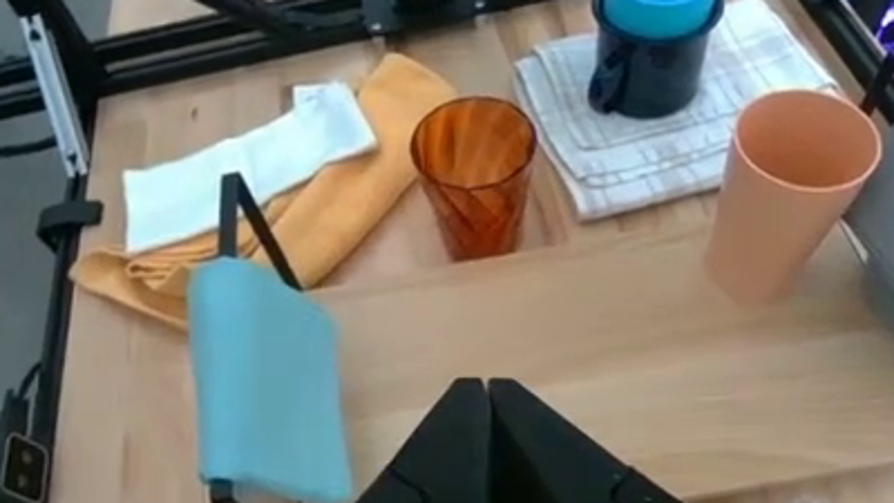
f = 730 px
From the camera's angle, does the amber cup @ <472, 141> head right if it's pushed at the orange cup @ <805, 150>? -> yes
If this image were shown on a transparent display and viewed from its back, is the amber cup @ <472, 141> to the left or right of the orange cup @ <805, 150>? -> right
